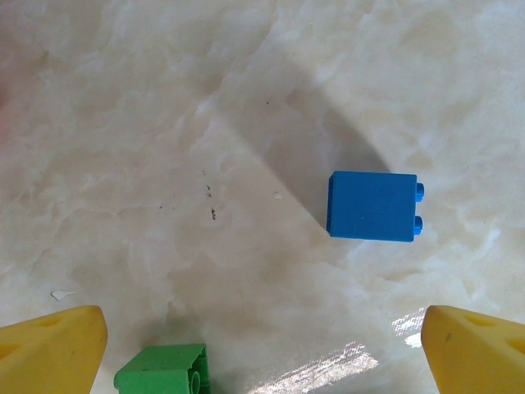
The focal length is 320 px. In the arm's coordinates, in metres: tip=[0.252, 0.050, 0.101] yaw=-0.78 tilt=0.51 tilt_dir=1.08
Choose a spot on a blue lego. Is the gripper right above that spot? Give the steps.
Blue lego: at (371, 204)
Spot straight below the gripper: (289, 266)
Offset right in the image ≈ 0.040 m
Offset up in the image ≈ 0.034 m
Image right, in the arm's axes = (cos(yaw), sin(yaw)) = (cos(-0.78), sin(-0.78)) = (0.711, -0.703)
Image up, in the arm's axes = (-sin(yaw), cos(yaw)) = (0.703, 0.711)
Move = offset right · image right + offset up · image up = 0.040 · (0.711, -0.703) + 0.034 · (0.703, 0.711) = (0.052, -0.004) m
Target = tip + move = (0.252, 0.050) + (0.052, -0.004) = (0.304, 0.046) m
Distance to move = √(0.052² + (-0.004)²) = 0.052 m
Lined up (within 0.02 m)? 0.052 ≥ 0.02, so no
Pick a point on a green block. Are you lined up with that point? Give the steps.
Green block: at (161, 369)
Spot straight below the gripper: (289, 266)
Offset right in the image ≈ -0.064 m
Offset up in the image ≈ -0.049 m
Image right, in the arm's axes = (cos(yaw), sin(yaw)) = (cos(-0.78), sin(-0.78)) = (0.711, -0.703)
Image up, in the arm's axes = (-sin(yaw), cos(yaw)) = (0.703, 0.711)
Move = offset right · image right + offset up · image up = -0.064 · (0.711, -0.703) + (-0.049) · (0.703, 0.711) = (-0.080, 0.010) m
Target = tip + move = (0.252, 0.050) + (-0.080, 0.010) = (0.172, 0.060) m
Distance to move = √((-0.080)² + 0.010²) = 0.081 m
Lined up (within 0.02 m)? 0.081 ≥ 0.02, so no
